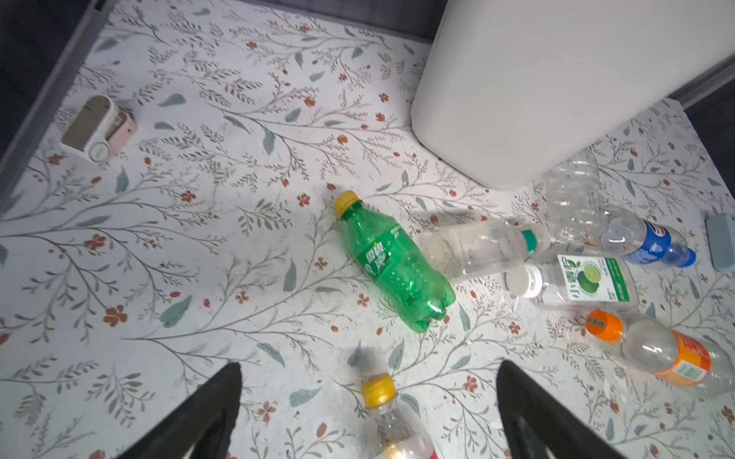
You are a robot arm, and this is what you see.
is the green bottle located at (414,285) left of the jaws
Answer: no
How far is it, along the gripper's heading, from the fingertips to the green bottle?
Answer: 14.2 cm
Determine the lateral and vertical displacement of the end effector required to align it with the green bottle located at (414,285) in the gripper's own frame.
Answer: right: 4.8 cm and down: 7.2 cm
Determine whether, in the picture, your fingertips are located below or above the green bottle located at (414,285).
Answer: below
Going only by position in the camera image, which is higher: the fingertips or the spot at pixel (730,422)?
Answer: the fingertips
